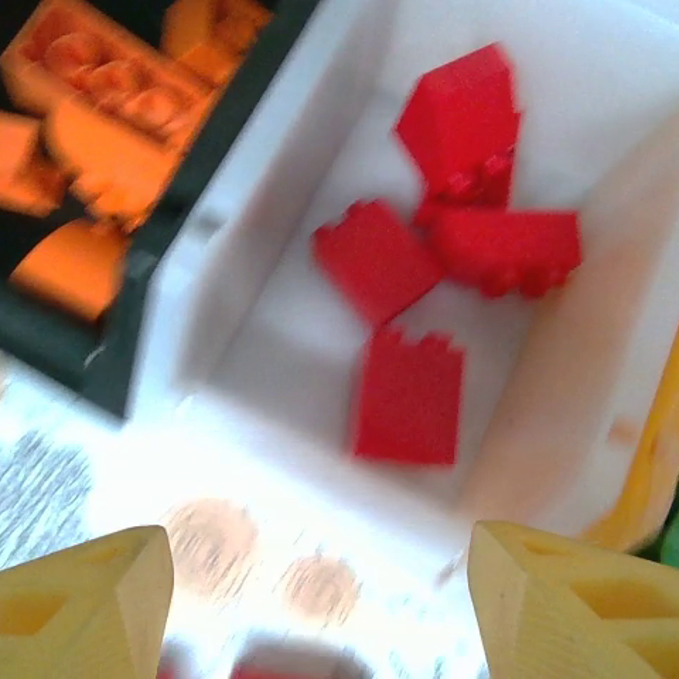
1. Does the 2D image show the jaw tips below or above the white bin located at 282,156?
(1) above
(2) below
2
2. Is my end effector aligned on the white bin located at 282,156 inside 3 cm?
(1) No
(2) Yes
1
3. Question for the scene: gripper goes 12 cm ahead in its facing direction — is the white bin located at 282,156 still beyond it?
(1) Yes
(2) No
2
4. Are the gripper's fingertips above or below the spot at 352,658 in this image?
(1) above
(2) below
1
